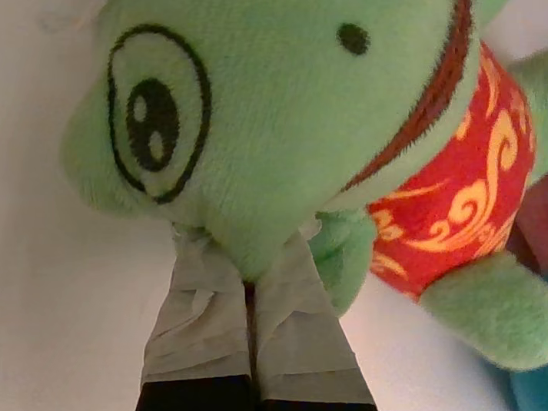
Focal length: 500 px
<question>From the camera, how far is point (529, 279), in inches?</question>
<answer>6.7</answer>
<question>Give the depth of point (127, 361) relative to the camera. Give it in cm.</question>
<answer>16.5</answer>
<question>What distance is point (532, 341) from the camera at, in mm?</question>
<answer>161</answer>
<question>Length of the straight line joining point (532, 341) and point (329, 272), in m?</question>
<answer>0.066</answer>
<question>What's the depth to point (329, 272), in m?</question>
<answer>0.147</answer>
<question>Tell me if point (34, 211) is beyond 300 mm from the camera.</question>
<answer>no</answer>
